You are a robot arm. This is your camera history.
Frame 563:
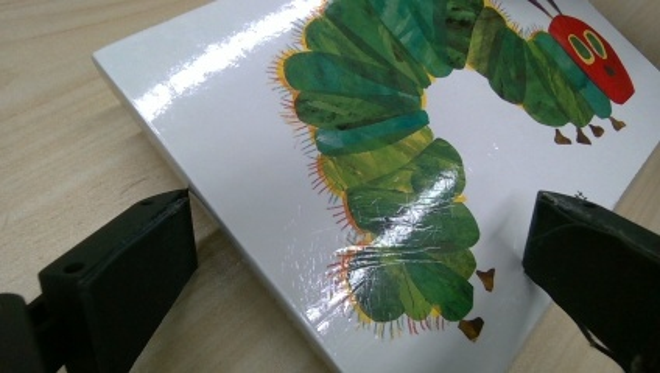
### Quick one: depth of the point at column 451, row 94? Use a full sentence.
The depth of the point at column 451, row 94 is 11 cm.

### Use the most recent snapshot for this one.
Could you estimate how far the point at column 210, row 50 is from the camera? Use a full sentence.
The point at column 210, row 50 lies at roughly 9 cm from the camera.

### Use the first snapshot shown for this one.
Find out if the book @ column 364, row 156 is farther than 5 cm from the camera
yes

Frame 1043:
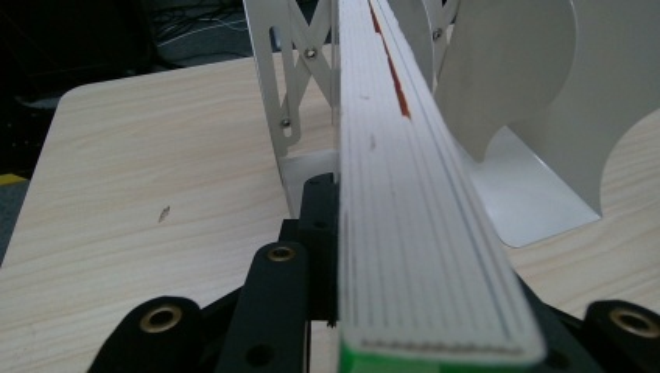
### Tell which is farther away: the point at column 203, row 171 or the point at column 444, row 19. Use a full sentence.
Of the point at column 203, row 171 and the point at column 444, row 19, the camera is farther from the point at column 203, row 171.

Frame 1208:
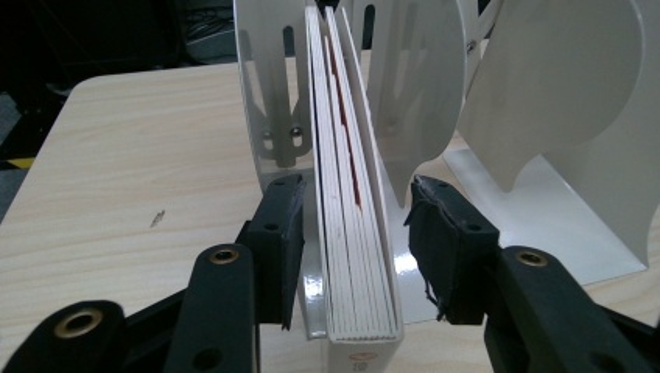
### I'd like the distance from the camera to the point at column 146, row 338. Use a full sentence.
The camera sees the point at column 146, row 338 at a depth of 6 cm.

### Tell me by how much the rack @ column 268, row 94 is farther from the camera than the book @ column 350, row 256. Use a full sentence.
The rack @ column 268, row 94 is more remote from the camera than the book @ column 350, row 256 by 13 cm.

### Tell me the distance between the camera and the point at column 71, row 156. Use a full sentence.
In this image, the depth of the point at column 71, row 156 is roughly 29 cm.

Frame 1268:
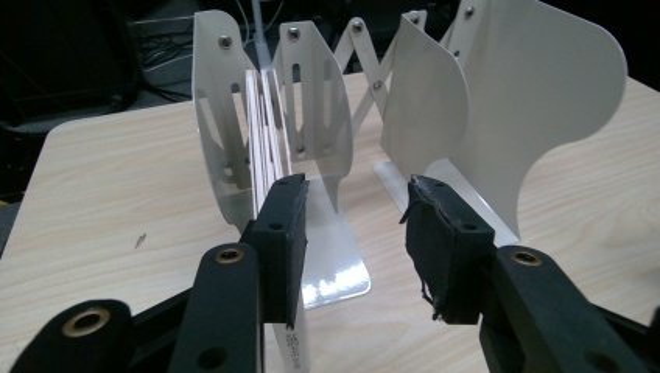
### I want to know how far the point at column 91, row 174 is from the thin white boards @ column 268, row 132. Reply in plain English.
Straight-line distance, the point at column 91, row 174 to the thin white boards @ column 268, row 132: 27 cm.

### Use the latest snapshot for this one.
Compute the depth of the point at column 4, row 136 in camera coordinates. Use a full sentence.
Relative to the camera, the point at column 4, row 136 sits at a depth of 111 cm.

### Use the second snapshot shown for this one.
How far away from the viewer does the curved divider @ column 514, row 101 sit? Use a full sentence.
The curved divider @ column 514, row 101 lies at roughly 22 cm from the camera.

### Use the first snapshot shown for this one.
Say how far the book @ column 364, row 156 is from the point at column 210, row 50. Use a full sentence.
Going straight from the book @ column 364, row 156 to the point at column 210, row 50 covers 5 cm.

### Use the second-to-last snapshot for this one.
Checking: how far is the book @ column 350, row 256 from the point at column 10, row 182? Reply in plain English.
Straight-line distance, the book @ column 350, row 256 to the point at column 10, row 182: 138 cm.

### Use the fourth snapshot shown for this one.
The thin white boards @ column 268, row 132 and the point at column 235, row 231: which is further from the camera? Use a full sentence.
Given the thin white boards @ column 268, row 132 and the point at column 235, row 231, the farther one from the lens is the point at column 235, row 231.

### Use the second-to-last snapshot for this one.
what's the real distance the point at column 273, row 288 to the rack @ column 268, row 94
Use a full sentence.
The straight-line distance between the point at column 273, row 288 and the rack @ column 268, row 94 is 16 cm.

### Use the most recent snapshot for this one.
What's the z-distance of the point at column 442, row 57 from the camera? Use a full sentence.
From where the picture was taken, the point at column 442, row 57 is about 23 cm away.

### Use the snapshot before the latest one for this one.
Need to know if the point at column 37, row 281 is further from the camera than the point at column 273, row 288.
yes

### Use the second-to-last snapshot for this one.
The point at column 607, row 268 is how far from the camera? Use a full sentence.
Measured from the camera, the point at column 607, row 268 is 22 cm away.

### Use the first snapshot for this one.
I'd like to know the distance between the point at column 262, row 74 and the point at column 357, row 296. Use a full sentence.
Taking depth into account, the point at column 262, row 74 and the point at column 357, row 296 are 6 cm apart.

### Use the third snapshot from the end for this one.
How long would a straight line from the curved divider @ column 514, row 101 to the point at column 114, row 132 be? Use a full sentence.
From the curved divider @ column 514, row 101 to the point at column 114, row 132 it is 35 cm.

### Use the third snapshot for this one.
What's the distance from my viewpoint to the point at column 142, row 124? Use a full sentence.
The camera sees the point at column 142, row 124 at a depth of 32 cm.

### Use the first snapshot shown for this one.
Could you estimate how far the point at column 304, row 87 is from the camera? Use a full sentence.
Along the camera's viewing axis, the point at column 304, row 87 is 9 cm out.

